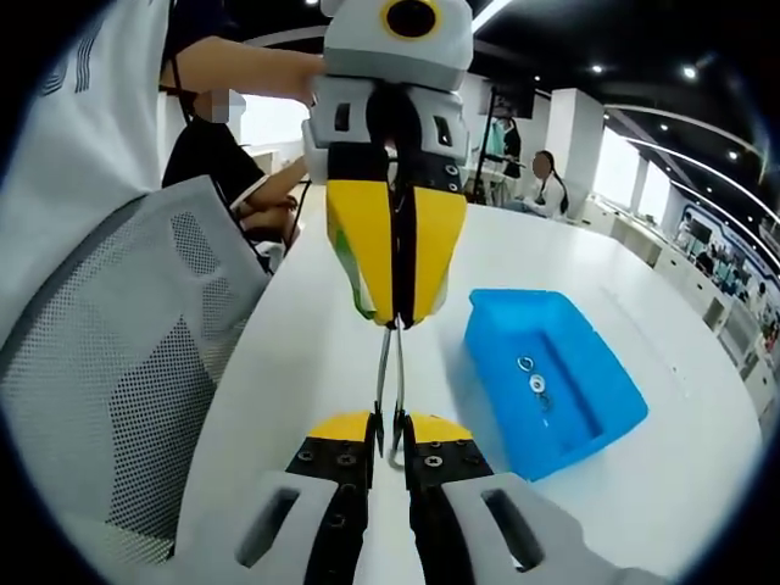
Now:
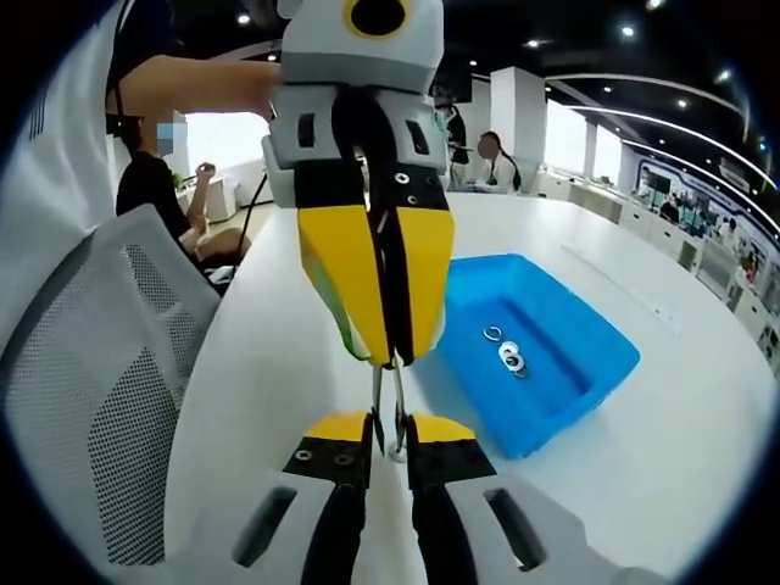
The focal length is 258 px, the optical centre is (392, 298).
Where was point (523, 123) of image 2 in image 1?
[578, 147]
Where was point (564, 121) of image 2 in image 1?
[618, 151]
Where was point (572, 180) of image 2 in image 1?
[617, 214]
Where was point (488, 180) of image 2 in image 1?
[536, 199]
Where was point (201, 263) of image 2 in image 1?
[246, 235]
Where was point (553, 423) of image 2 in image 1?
[565, 457]
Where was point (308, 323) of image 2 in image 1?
[357, 323]
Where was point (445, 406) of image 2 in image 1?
[473, 424]
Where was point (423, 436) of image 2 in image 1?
on the gripper
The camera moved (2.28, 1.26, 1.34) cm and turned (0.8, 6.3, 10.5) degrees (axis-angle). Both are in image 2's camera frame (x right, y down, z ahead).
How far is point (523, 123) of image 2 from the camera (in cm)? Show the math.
In image 1: (578, 147)
Lens distortion: too large to triangulate
Depth ~ 302.7 cm
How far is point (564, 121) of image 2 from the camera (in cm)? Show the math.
In image 1: (618, 151)
Lens distortion: too large to triangulate
Depth ~ 332.5 cm
